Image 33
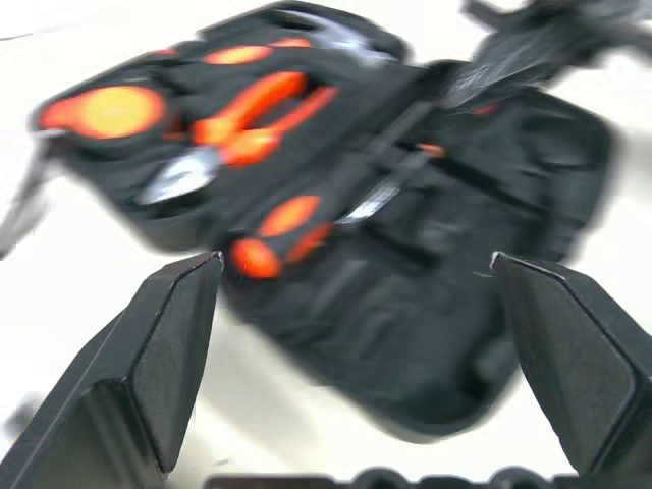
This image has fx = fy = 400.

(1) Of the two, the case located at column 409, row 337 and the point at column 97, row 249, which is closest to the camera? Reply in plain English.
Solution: Of the case located at column 409, row 337 and the point at column 97, row 249, the lower depth value goes to the case located at column 409, row 337.
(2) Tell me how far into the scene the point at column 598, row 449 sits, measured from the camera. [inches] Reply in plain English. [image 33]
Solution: Judging by eye, the point at column 598, row 449 is 2.6in from the camera.
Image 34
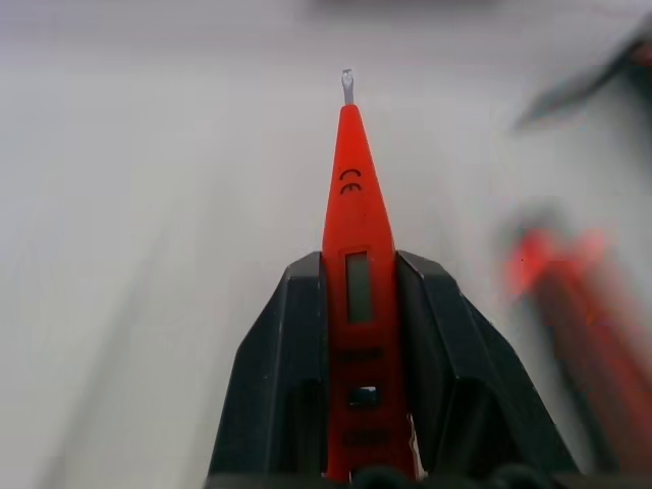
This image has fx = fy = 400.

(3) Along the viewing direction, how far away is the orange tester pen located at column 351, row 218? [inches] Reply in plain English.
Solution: The camera depth at the orange tester pen located at column 351, row 218 is 3.6in.
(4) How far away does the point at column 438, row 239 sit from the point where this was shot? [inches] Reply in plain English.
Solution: The distance from the camera to the point at column 438, row 239 is 6.9in.
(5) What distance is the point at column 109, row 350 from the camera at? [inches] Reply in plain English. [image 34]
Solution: The point at column 109, row 350 sits 5.3in from the camera.
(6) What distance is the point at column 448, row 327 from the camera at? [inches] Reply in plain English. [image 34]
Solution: The camera sees the point at column 448, row 327 at a depth of 2.5in.
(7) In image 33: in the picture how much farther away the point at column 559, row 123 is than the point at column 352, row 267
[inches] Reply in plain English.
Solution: Subtracting the depth of the point at column 352, row 267 from that of the point at column 559, row 123 gives 3.0in.
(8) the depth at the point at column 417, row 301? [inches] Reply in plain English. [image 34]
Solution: The camera depth at the point at column 417, row 301 is 2.9in.
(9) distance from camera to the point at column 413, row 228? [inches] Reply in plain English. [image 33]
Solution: In camera coordinates, the point at column 413, row 228 has a depth of 8.0in.
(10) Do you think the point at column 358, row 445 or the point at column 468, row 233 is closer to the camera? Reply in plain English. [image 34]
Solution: Weighing the point at column 358, row 445 against the point at column 468, row 233 for camera distance, the nearer is the point at column 358, row 445.
